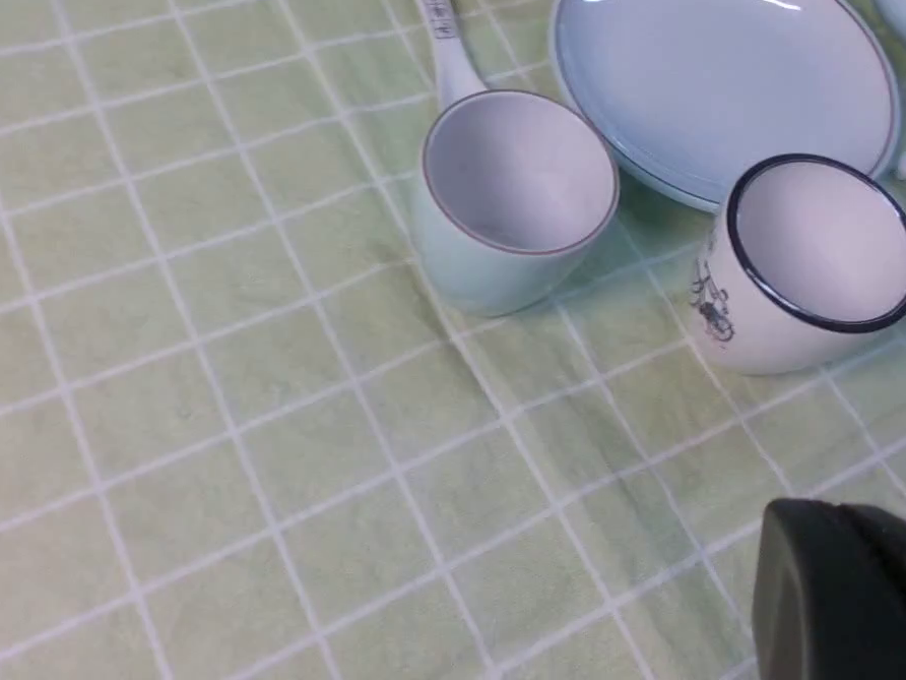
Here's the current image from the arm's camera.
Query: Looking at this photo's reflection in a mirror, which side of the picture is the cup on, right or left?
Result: Left.
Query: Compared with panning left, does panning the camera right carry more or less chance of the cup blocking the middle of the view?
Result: More.
